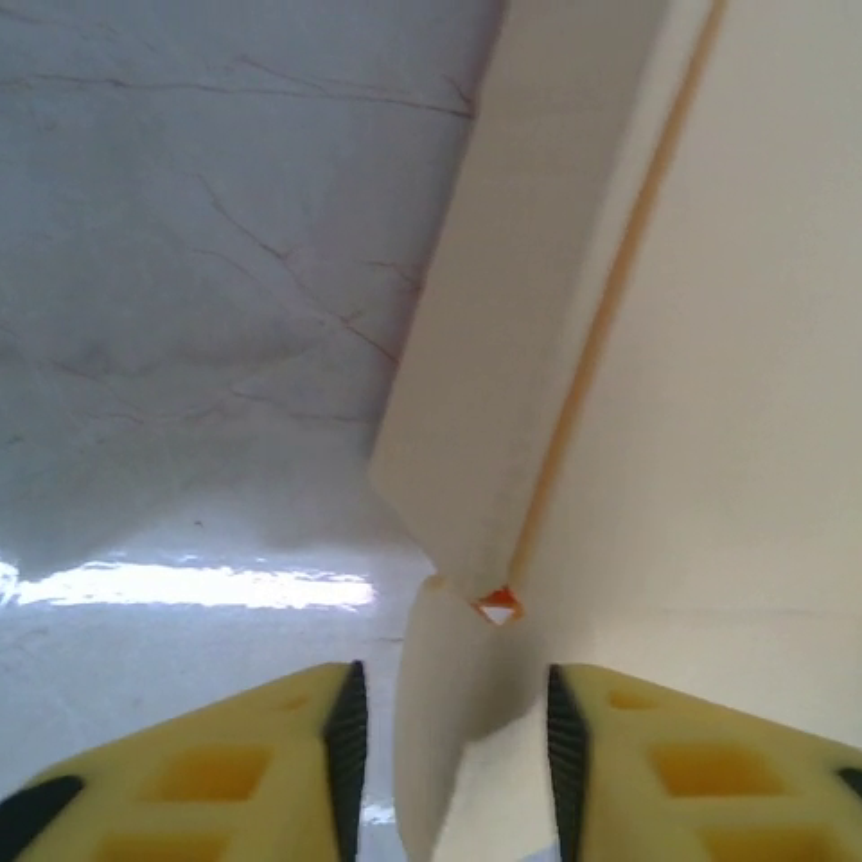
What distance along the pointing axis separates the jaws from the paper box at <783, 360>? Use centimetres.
2.9 cm along the approach axis.
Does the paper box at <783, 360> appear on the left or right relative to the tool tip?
Confirmed: right.
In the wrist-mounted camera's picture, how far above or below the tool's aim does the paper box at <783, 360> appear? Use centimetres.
Move 3.7 cm up.
